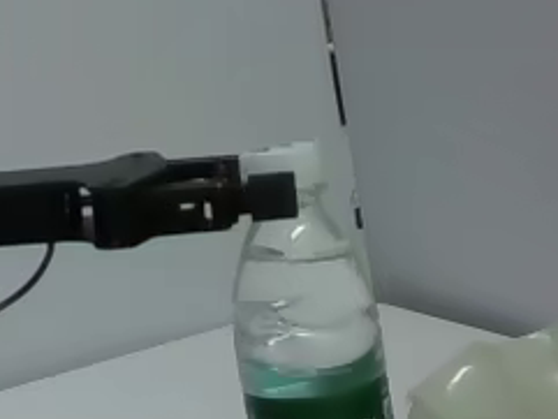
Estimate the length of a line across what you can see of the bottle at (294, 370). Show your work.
Real span: about 5.6 cm
Opposite edges: (242, 379), (382, 357)
Span in the image = sqrt((382 - 242)^2 + (379 - 357)^2) = 142 px
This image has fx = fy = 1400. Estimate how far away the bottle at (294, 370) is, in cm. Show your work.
Distance from the camera = focal length * real span / span in the image = 1400 * 5.6 / 142 = 55.2 cm
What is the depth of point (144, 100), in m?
0.97
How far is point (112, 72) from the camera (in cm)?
96.0
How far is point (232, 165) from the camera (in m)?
0.56
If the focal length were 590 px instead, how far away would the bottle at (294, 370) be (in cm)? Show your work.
Distance from the camera = focal length * real span / span in the image = 590 * 5.6 / 142 = 23.3 cm
